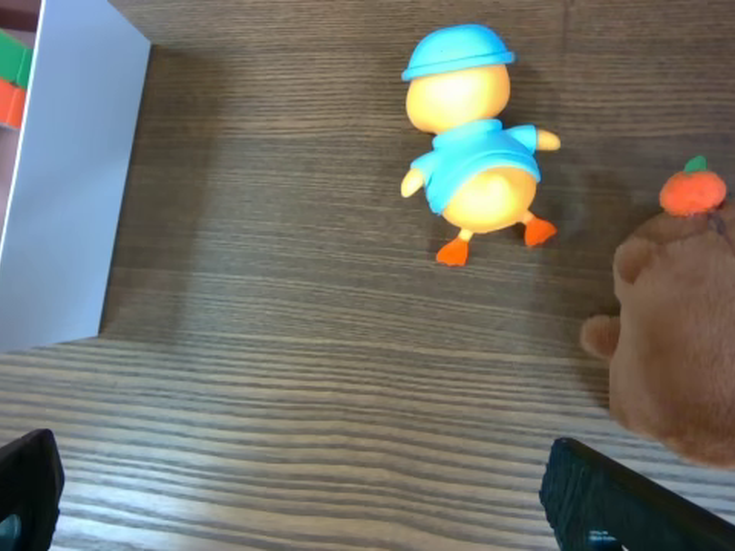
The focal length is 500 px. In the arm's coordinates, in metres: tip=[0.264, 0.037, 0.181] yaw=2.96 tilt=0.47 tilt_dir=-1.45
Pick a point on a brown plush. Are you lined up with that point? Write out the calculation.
Brown plush: at (702, 346)
Going straight down, the gripper lands at: (362, 341)
Gap right in the image: about 0.137 m
Gap up in the image: about 0.009 m
Image right, in the arm's axes = (cos(yaw), sin(yaw)) = (cos(2.96), sin(2.96)) = (-0.984, 0.181)
Image up, in the arm's axes = (-sin(yaw), cos(yaw)) = (-0.181, -0.984)
Move = gap right * image right + gap up * image up = 0.137 * (-0.984, 0.181) + 0.009 * (-0.181, -0.984) = (-0.136, 0.016) m
Target = tip + move = (0.264, 0.037) + (-0.136, 0.016) = (0.128, 0.053) m
Distance to move = sqrt((-0.136)^2 + 0.016^2) = 0.137 m
Lined up (within 0.02 m)? 0.137 >= 0.02, so no
